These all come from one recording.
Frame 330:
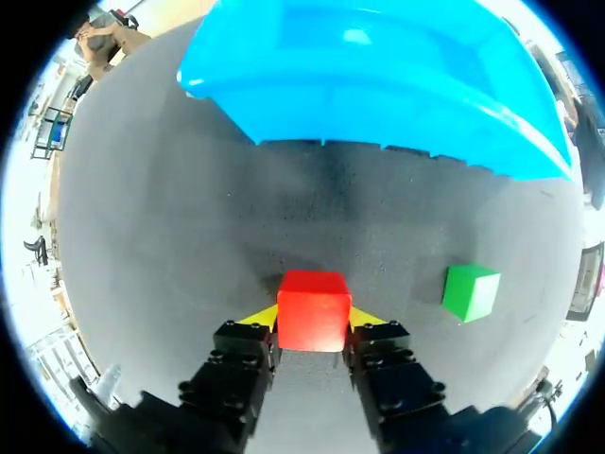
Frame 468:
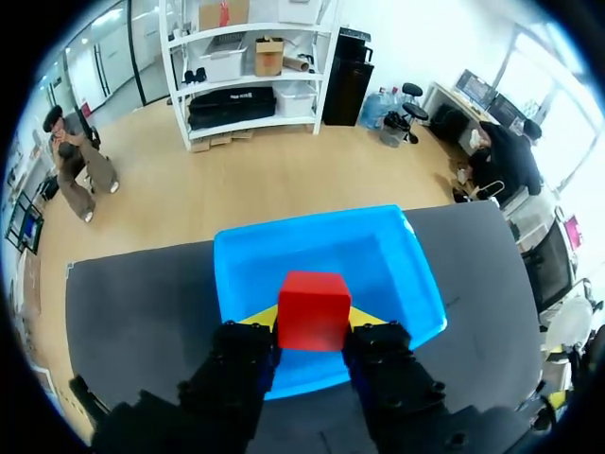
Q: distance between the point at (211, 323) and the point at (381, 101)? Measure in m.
2.004
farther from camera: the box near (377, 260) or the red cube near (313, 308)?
box
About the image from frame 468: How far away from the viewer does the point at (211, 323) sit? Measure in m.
0.208
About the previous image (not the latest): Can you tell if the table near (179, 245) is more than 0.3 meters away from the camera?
no
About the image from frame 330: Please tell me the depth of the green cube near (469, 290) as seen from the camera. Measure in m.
0.086
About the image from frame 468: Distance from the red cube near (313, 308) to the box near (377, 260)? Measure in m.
0.207
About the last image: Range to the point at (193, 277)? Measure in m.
0.232
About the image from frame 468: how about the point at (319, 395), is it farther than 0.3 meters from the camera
no
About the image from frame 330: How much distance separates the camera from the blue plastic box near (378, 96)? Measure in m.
0.048
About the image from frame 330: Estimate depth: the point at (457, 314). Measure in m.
0.094
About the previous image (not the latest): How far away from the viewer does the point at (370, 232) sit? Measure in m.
0.107
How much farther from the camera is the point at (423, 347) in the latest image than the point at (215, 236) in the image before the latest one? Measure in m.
0.109
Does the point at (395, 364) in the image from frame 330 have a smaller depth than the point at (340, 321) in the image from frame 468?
yes
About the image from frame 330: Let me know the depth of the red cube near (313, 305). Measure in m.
0.081
